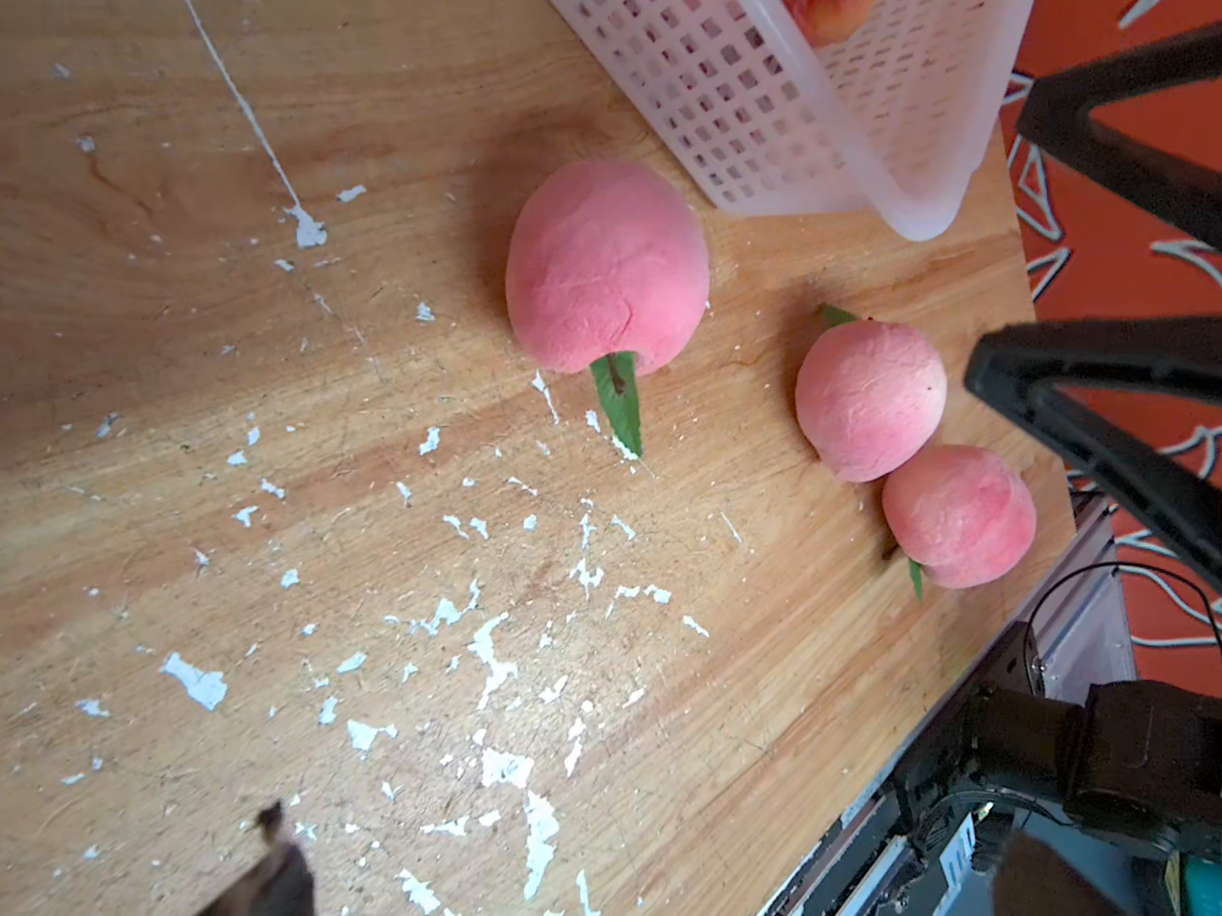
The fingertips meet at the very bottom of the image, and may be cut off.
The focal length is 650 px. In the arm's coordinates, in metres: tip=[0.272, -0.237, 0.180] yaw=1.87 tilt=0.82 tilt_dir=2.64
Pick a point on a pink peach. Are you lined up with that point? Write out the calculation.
Pink peach: pixel (955, 500)
Spot straight below the gripper: (348, 694)
Gap right in the picture ≈ 0.298 m
Gap up in the picture ≈ 0.070 m
Picture right, in the arm's axes = (cos(yaw), sin(yaw)) = (cos(1.87), sin(1.87)) = (-0.295, 0.956)
Picture up, in the arm's axes = (-sin(yaw), cos(yaw)) = (-0.956, -0.295)
Move = gap right × picture right + gap up × picture up = 0.298 × (-0.295, 0.956) + 0.070 × (-0.956, -0.295) = (-0.155, 0.264) m
Target = tip + move = (0.272, -0.237) + (-0.155, 0.264) = (0.117, 0.027) m
Distance to move = √((-0.155)² + 0.264²) = 0.306 m
Lined up (within 0.02 m)? 0.306 ≥ 0.02, so no
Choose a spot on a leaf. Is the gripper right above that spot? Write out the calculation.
Leaf: pixel (612, 371)
Spot straight below the gripper: (348, 694)
Gap right in the picture ≈ 0.080 m
Gap up in the picture ≈ 0.108 m
Picture right, in the arm's axes = (cos(yaw), sin(yaw)) = (cos(1.87), sin(1.87)) = (-0.295, 0.956)
Picture up, in the arm's axes = (-sin(yaw), cos(yaw)) = (-0.956, -0.295)
Move = gap right × picture right + gap up × picture up = 0.080 × (-0.295, 0.956) + 0.108 × (-0.956, -0.295) = (-0.127, 0.045) m
Target = tip + move = (0.272, -0.237) + (-0.127, 0.045) = (0.145, -0.192) m
Distance to move = √((-0.127)² + 0.045²) = 0.135 m
Lined up (within 0.02 m)? 0.135 ≥ 0.02, so no
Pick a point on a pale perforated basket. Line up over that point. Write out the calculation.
Pale perforated basket: pixel (812, 156)
Spot straight below the gripper: (348, 694)
Gap right in the picture ≈ 0.143 m
Gap up in the picture ≈ 0.186 m
Picture right, in the arm's axes = (cos(yaw), sin(yaw)) = (cos(1.87), sin(1.87)) = (-0.295, 0.956)
Picture up, in the arm's axes = (-sin(yaw), cos(yaw)) = (-0.956, -0.295)
Move = gap right × picture right + gap up × picture up = 0.143 × (-0.295, 0.956) + 0.186 × (-0.956, -0.295) = (-0.220, 0.082) m
Target = tip + move = (0.272, -0.237) + (-0.220, 0.082) = (0.052, -0.155) m
Distance to move = √((-0.220)² + 0.082²) = 0.235 m
Lined up before moving (within 0.02 m)? 0.235 ≥ 0.02, so no
